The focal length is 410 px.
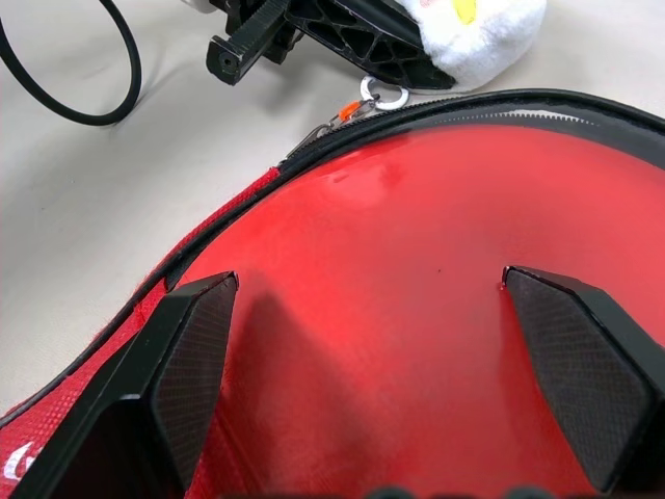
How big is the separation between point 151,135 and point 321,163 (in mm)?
105

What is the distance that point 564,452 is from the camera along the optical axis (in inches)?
3.24

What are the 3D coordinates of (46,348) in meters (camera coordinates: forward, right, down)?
(0.137, -0.095, 0.034)

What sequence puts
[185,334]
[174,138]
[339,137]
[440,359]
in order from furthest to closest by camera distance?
[174,138] > [339,137] > [440,359] > [185,334]

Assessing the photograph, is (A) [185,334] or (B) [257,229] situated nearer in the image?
(A) [185,334]

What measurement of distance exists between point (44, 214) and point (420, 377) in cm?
16.9

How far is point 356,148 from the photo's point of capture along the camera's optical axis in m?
0.140

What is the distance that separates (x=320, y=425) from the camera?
0.092m

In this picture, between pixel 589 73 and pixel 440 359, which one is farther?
pixel 589 73

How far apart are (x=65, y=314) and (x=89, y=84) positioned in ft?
0.487

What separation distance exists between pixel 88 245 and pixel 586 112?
194 millimetres

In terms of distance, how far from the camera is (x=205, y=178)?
0.571 ft

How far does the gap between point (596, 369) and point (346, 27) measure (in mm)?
140

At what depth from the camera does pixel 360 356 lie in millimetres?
99

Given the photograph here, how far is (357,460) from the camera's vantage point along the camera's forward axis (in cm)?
8.8

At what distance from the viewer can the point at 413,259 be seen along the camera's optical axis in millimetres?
113

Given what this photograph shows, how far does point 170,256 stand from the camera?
0.429 ft

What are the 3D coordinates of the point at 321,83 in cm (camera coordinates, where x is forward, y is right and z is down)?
(19.7, -0.2, -8.0)

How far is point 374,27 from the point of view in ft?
0.489

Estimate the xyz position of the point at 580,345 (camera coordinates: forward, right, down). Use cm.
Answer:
(7.3, 4.6, 1.7)

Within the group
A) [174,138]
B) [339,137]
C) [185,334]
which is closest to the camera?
[185,334]

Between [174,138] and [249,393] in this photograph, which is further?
[174,138]
